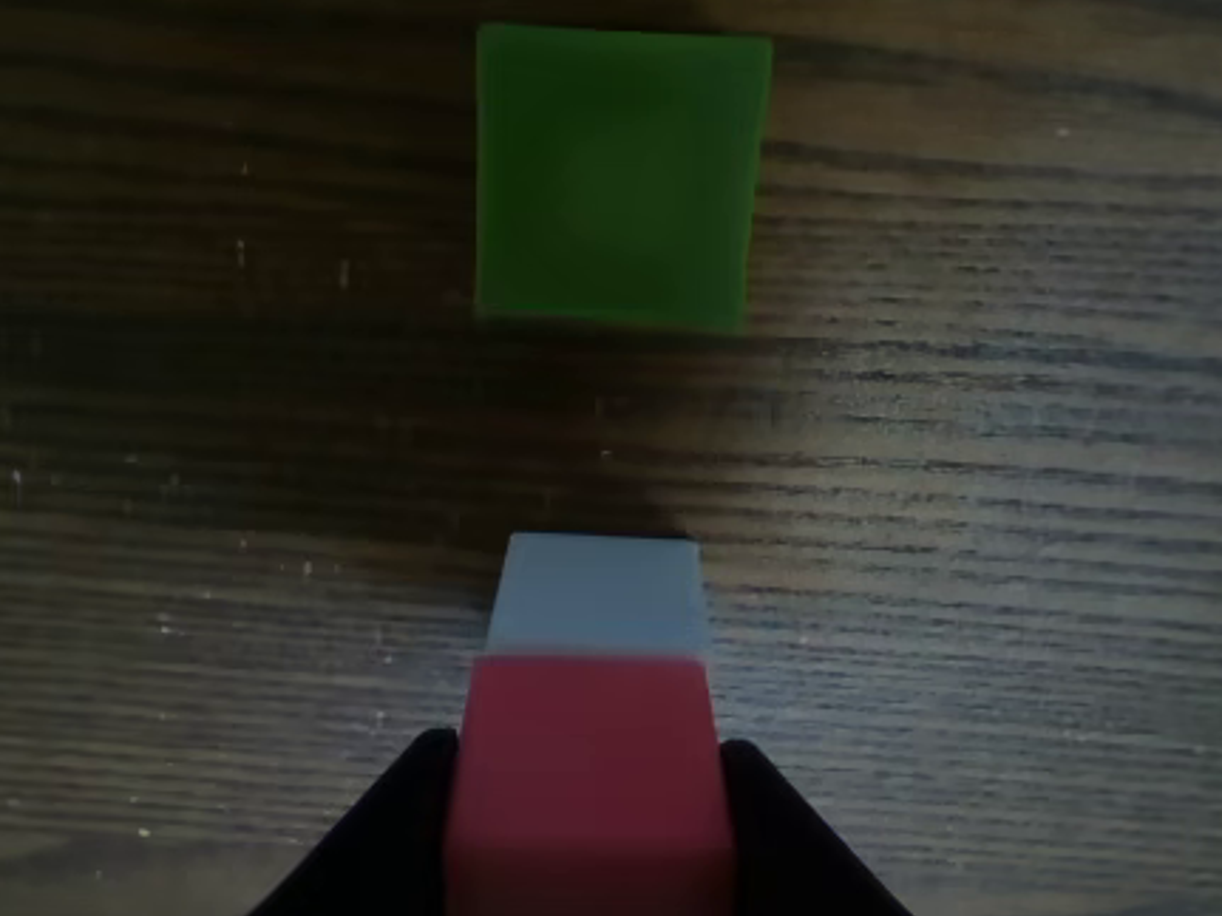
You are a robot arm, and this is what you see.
Is the green cube at 619,174 too wide for a parallel gripper with a 5 centimeters stroke?
Options: No | Yes
Answer:
No
If the green cube at 619,174 had to go to where the red cube at 579,826 is, what would the move be in the camera's left/right, up/down and forward/back directions?
Options: 0 centimeters to the left, 6 centimeters down, 1 centimeter back | 0 centimeters to the left, 6 centimeters up, 1 centimeter back
Answer:
0 centimeters to the left, 6 centimeters down, 1 centimeter back
